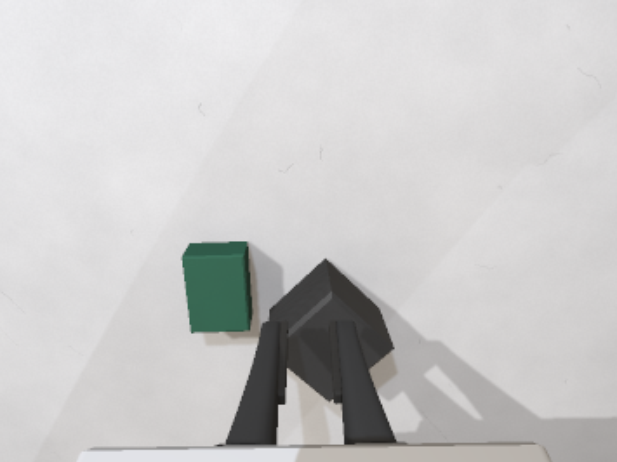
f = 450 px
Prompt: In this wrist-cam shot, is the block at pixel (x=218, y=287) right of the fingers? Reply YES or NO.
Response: NO.

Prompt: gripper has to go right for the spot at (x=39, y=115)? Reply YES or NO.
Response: NO.

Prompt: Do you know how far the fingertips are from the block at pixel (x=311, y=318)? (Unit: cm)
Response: 1.3 centimeters.

